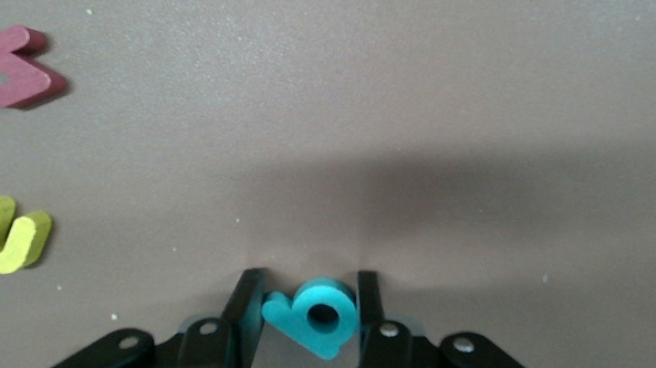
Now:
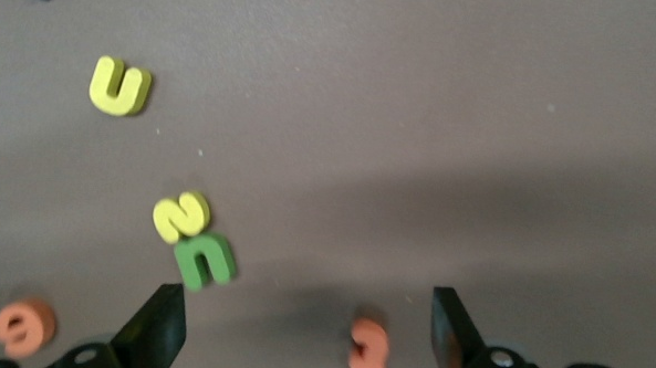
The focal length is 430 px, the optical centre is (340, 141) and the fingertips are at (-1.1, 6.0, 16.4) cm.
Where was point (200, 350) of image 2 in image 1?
out of view
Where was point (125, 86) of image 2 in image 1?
[13, 239]
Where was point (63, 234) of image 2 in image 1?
out of view
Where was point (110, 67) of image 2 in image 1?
out of view
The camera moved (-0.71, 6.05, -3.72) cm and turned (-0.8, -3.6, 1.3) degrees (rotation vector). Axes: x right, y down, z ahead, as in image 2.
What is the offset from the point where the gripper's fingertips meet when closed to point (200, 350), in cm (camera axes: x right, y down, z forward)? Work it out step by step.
Same point in image 1: out of view, so can't triangulate
Depth by eye ≈ 21.2 cm
Right of the camera ≈ -7.0 cm
Down from the camera ≈ 10.5 cm
From the fingertips = (right, down, depth) − fingertips = (-7.0, 10.5, 21.2) − (-1.1, 6.0, 16.4) = (-5.9, 4.5, 4.8) cm
If I closed now, would that point be between the fingertips? no
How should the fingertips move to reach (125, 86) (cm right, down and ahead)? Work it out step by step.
Same point in image 1: (13, 239)
Lens distortion: small
With the camera's turn undone = (13, 239) rotated by (0.8, 3.6, -1.3) degrees = (57, 235)
Shift in y = 235 − 86 = 149 px
Pixels from centre = 235 − 141 = 94 px
Depth = (focal length × move down − pixels from centre × move ahead) ÷ shift = (430 × 6.05 − 94 × (-3.72)) ÷ 149 = (2601.5 − (-349.68)) ÷ 149 = 2951.18 ÷ 149 = 19.8 cm
Right of the camera = (x − centre x) × depth ÷ focal length = (125 − 340) × 19.8 ÷ 430 = -9.9 cm
Down from the camera = (y − centre y) × depth ÷ focal length = (86 − 141) × 19.8 ÷ 430 = -2.5 cm
From the fingertips = (right, down, depth) − fingertips = (-9.9, -2.5, 19.8) − (-1.1, 6.0, 16.4) = (-8.8, -8.5, 3.4) cm
If I closed now, would that point be between the fingertips? no
